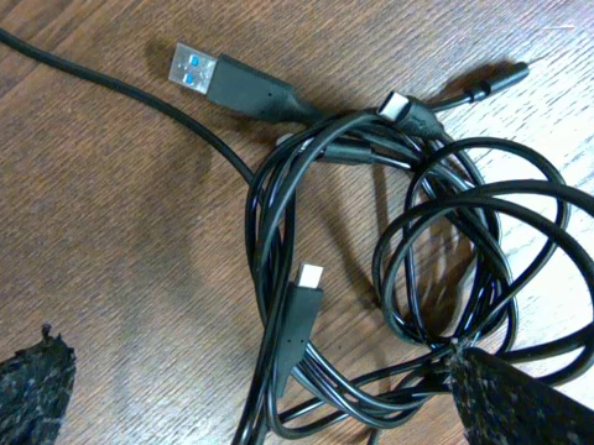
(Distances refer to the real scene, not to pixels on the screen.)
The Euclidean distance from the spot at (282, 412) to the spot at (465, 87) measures 15.1 cm.
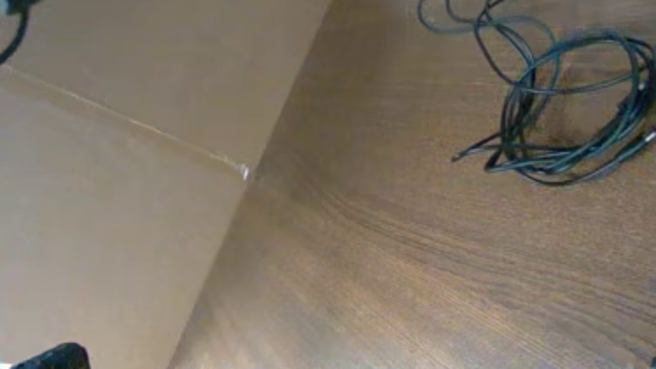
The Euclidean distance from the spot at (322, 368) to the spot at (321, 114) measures 38.7 cm.
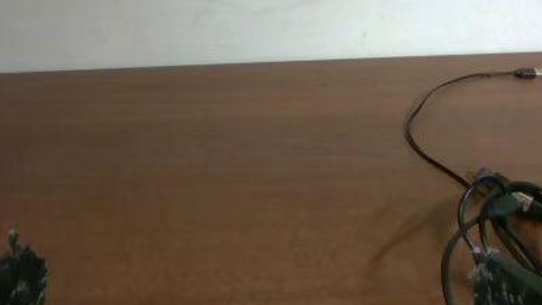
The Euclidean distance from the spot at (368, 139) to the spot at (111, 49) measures 37.4 cm.
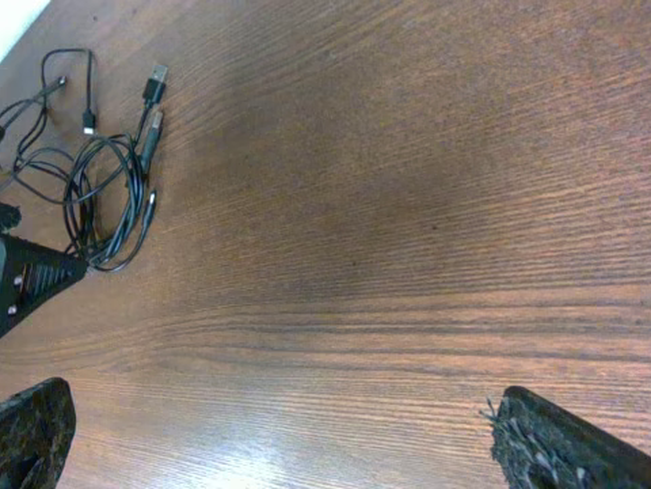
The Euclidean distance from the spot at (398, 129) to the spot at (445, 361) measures 11.5 cm.
